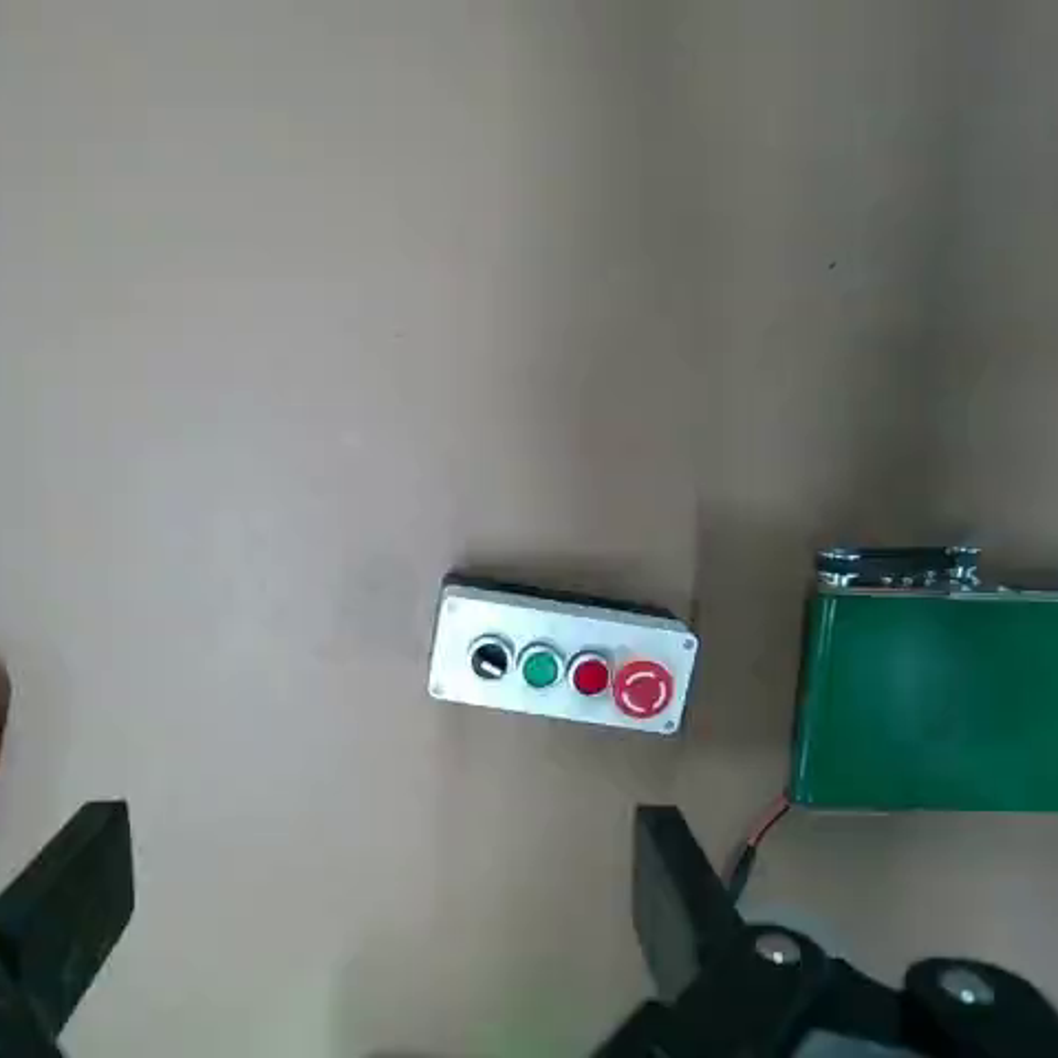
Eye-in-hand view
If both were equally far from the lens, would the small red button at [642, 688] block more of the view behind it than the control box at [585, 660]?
no
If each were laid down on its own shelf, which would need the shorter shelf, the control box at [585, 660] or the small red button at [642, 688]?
the small red button
